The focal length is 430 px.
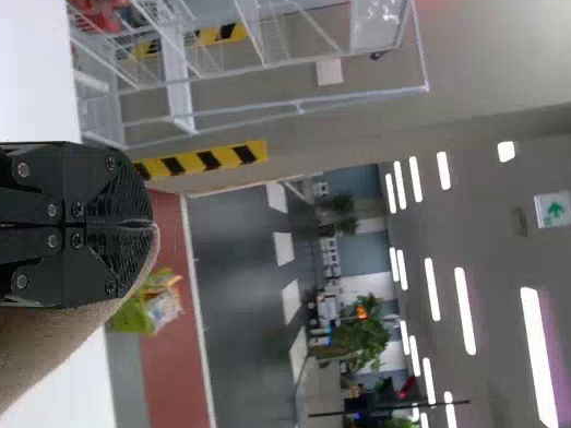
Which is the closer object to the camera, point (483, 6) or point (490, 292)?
point (483, 6)

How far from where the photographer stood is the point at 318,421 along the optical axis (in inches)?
300.81

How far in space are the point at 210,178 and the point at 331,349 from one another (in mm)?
6920

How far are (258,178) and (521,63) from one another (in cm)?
159.7

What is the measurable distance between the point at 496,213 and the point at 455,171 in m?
1.494

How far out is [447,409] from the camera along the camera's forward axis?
8064mm

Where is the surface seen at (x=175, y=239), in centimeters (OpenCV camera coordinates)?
(-74.1, 17.4, 290.3)

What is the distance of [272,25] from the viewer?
2.195 m

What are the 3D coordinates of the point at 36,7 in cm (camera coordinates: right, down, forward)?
(-30.4, -25.3, 53.2)

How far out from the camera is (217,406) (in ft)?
10.443

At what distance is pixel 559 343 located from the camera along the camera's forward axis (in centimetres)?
335.2

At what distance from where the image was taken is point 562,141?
288.8 centimetres

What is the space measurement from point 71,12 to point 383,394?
21.181ft

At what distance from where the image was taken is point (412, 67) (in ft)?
6.746

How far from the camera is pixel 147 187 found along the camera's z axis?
252.8cm

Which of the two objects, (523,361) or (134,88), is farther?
(523,361)
